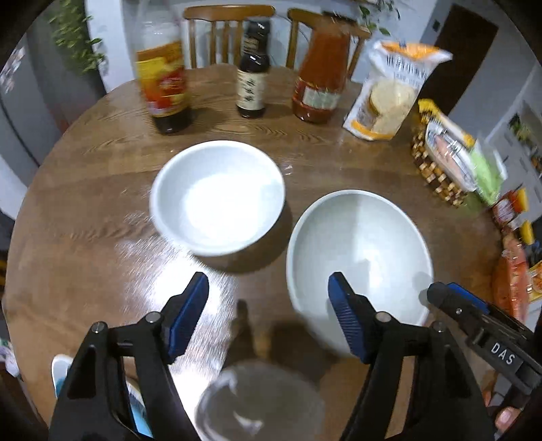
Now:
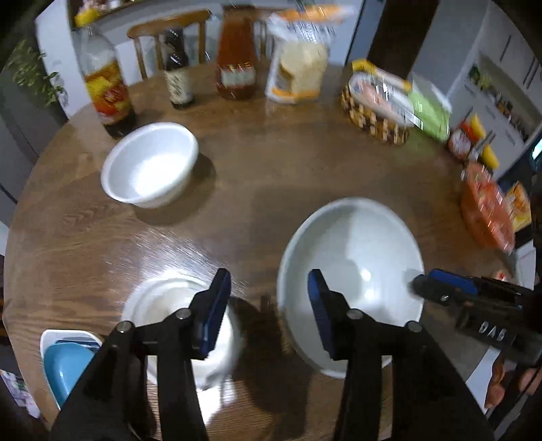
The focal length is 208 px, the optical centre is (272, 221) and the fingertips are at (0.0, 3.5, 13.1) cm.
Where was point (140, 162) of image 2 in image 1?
[201, 181]
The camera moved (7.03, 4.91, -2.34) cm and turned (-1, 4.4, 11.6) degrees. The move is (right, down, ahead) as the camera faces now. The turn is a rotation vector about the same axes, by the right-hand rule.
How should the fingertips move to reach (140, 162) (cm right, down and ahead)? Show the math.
Match in image 1: (201, 181)
Lens distortion: too large to triangulate
Depth by eye ≈ 22.0 cm
Right of the camera ≈ -16.9 cm
Down from the camera ≈ -7.6 cm
From the fingertips = (right, down, depth) - fingertips = (-16.9, -7.6, 22.0) - (0.0, 3.5, 13.1) = (-16.9, -11.1, 8.9) cm
Would closing now pinch that exact spot? no
